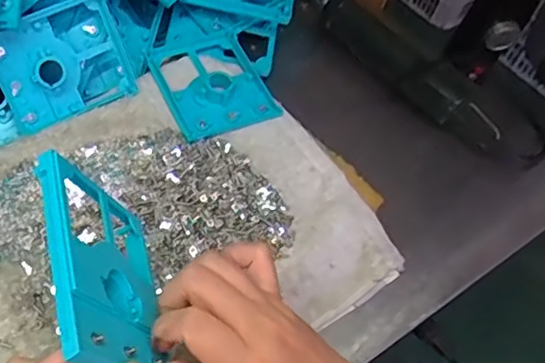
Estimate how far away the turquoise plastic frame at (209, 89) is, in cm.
56.0
